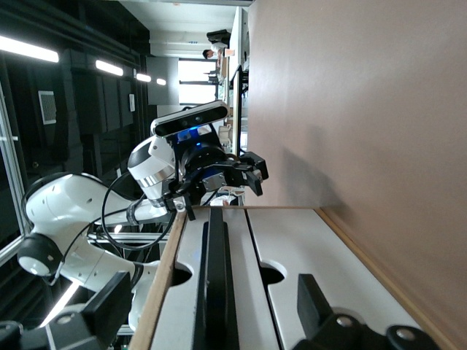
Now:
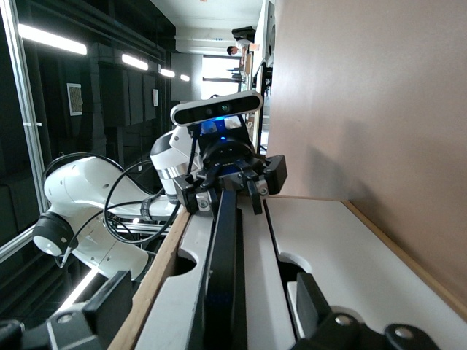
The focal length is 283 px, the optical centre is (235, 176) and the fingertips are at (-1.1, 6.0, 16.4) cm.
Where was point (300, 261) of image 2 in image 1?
[278, 266]
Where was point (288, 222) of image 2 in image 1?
[267, 231]
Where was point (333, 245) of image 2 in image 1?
[305, 250]
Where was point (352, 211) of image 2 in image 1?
[322, 218]
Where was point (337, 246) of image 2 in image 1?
[308, 251]
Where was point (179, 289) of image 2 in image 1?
[180, 297]
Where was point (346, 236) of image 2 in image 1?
[316, 242]
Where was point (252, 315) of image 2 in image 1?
[241, 315]
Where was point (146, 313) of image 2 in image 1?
[156, 318]
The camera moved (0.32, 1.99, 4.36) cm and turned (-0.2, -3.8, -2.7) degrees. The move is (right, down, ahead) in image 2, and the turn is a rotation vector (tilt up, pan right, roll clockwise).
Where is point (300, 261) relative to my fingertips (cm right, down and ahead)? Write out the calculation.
In image 1: (278, 266)
Lens distortion: small
Corrected for the turn = (278, 266) rotated by (0.2, 3.8, 2.7) degrees = (293, 268)
Disparity in x = 293 - 300 = -7 px, too small to triangulate
Depth: about 21.9 cm
Right of the camera = (x - centre x) * depth / focal length = (300 - 235) * 21.9 / 283 = 5.0 cm
Down from the camera = (y - centre y) * depth / focal length = (261 - 176) * 21.9 / 283 = 6.6 cm
From the fingertips = (right, down, depth) - fingertips = (5.0, 6.6, 21.9) - (-1.1, 6.0, 16.4) = (6.1, 0.6, 5.5) cm
Would the fingertips close on that exact spot? no
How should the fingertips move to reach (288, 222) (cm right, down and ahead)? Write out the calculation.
In image 1: (267, 231)
Lens distortion: small, but the point shifts too little to triangulate reliably
Depth: about 28.6 cm
Right of the camera = (x - centre x) * depth / focal length = (288 - 235) * 28.6 / 283 = 5.4 cm
Down from the camera = (y - centre y) * depth / focal length = (222 - 176) * 28.6 / 283 = 4.6 cm
From the fingertips = (right, down, depth) - fingertips = (5.4, 4.6, 28.6) - (-1.1, 6.0, 16.4) = (6.5, -1.4, 12.2) cm
Would the fingertips close on that exact spot? no
